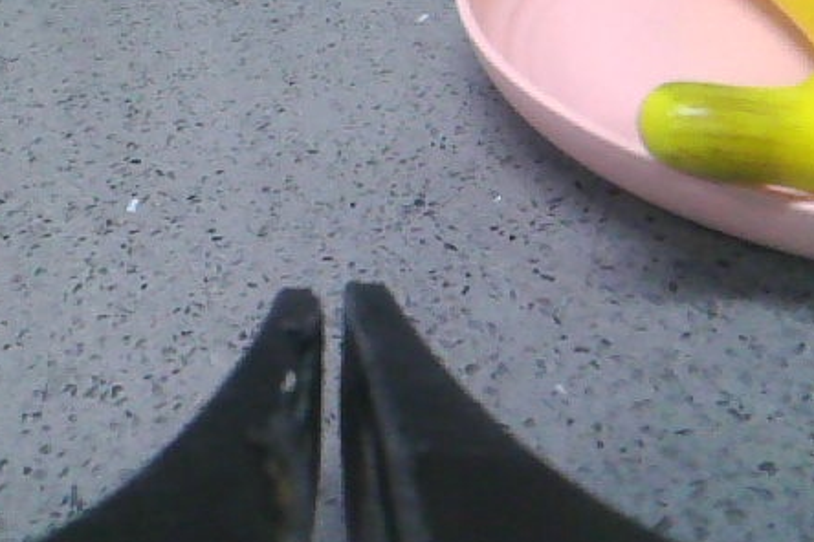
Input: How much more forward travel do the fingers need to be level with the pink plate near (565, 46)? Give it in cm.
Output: Approximately 16.1 cm.
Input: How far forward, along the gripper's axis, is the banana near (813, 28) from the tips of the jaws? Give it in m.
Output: It's 0.137 m.
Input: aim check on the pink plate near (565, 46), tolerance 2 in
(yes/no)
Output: no
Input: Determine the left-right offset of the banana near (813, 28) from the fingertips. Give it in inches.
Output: 5.1 in to the right.
